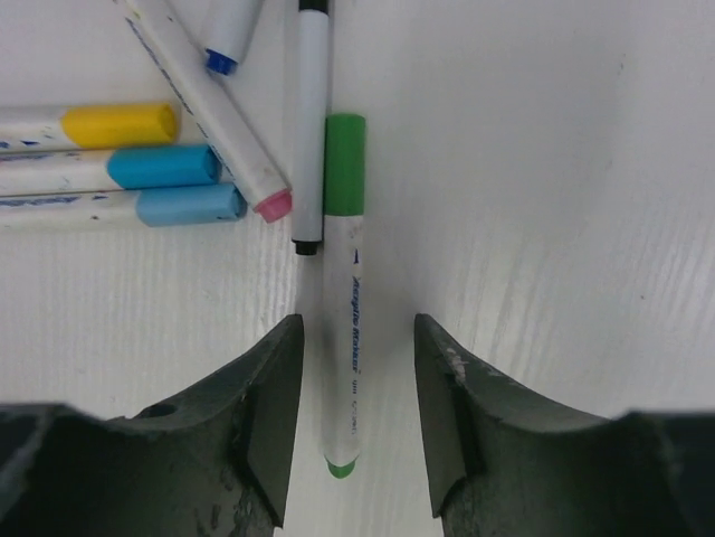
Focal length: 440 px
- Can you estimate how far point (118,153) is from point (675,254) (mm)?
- Straight line: 180 mm.
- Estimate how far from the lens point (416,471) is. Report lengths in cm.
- Depth: 16.1 cm.
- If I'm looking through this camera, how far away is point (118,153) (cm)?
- Somewhere near 13.3 cm.
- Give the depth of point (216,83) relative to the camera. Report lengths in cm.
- About 13.2 cm from the camera.
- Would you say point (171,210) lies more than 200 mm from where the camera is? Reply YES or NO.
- NO
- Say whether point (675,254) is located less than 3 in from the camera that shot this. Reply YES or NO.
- NO
